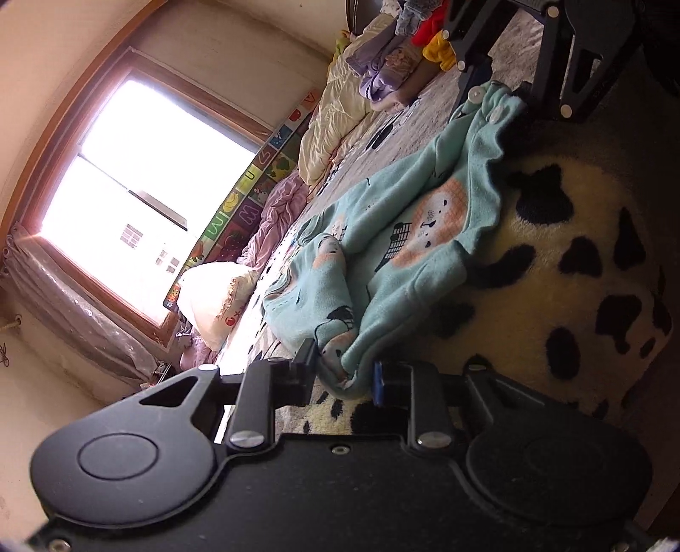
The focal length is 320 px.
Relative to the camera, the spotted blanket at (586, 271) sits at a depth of 85 mm.
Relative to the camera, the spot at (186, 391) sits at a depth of 82 mm.
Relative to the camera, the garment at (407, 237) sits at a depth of 196 mm.
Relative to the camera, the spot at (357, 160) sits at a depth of 706 mm.
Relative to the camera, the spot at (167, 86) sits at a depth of 1645 mm.
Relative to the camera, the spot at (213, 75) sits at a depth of 1712 mm.
